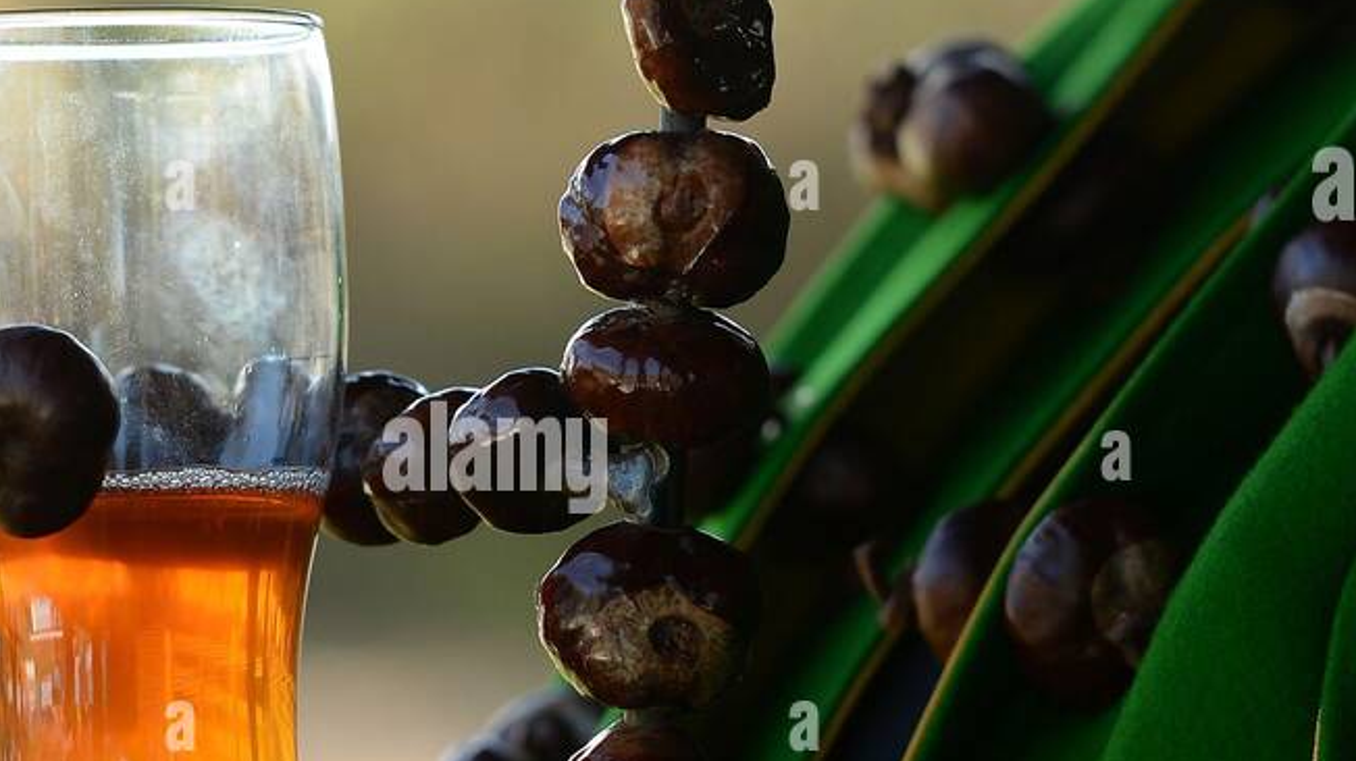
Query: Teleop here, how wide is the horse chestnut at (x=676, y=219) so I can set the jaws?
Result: 3.1 cm
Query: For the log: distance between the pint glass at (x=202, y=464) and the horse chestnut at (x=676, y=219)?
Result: 7.3 cm
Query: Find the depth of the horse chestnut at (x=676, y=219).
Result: 61.2 cm
